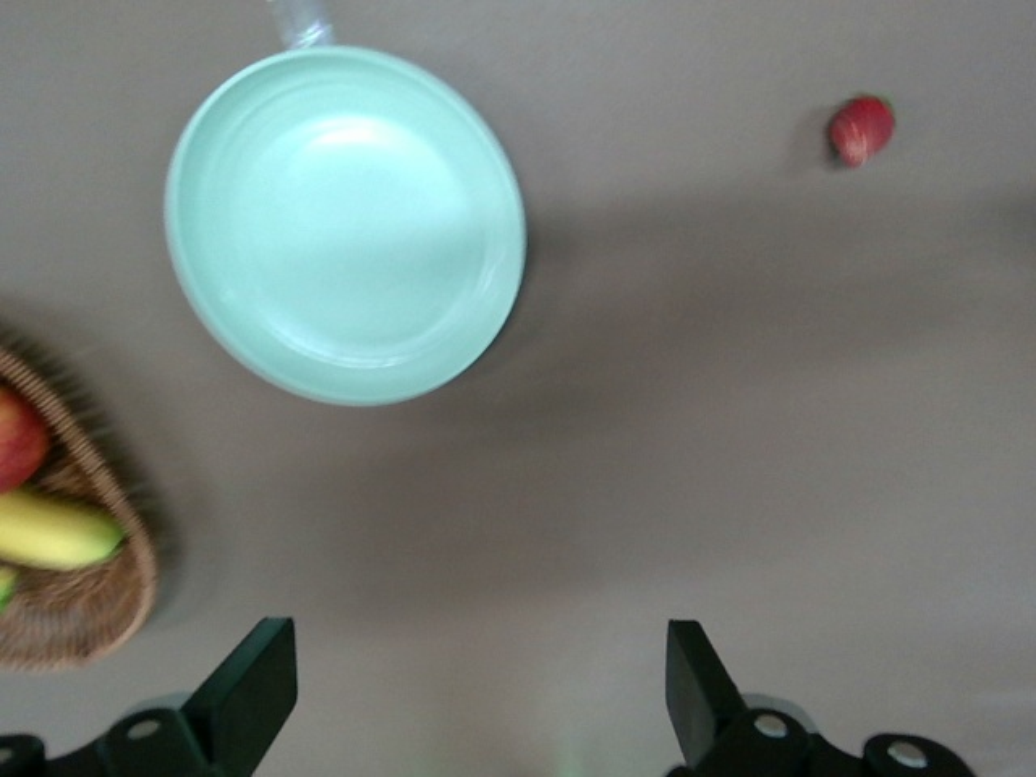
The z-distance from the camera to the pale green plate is 368 mm.
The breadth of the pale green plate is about 198 mm.
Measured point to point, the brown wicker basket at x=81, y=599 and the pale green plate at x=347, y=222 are 357 mm apart.
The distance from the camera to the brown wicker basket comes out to 468 mm.
